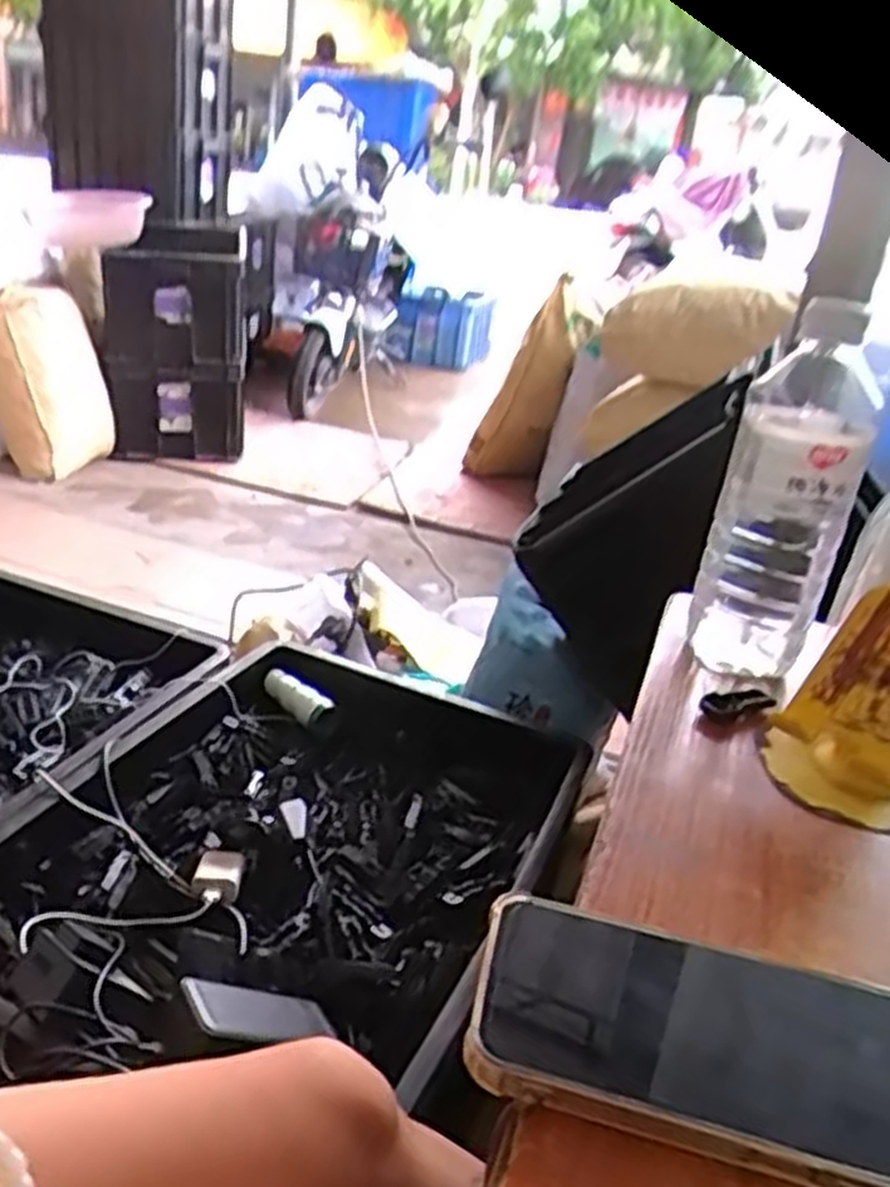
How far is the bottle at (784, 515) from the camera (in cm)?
54.1
